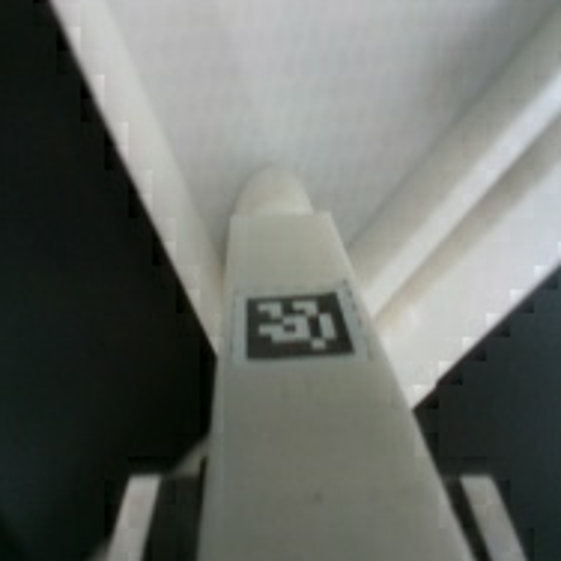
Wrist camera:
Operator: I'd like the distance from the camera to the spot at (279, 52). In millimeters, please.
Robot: 165 millimeters
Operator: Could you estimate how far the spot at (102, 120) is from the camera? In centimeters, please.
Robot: 16.5 centimeters
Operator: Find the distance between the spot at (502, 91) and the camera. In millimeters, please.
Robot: 171 millimeters
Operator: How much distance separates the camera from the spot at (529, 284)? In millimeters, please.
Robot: 165 millimeters
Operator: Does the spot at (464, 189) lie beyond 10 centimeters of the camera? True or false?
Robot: true
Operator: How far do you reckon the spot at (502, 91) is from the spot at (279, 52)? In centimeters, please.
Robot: 8.1 centimeters
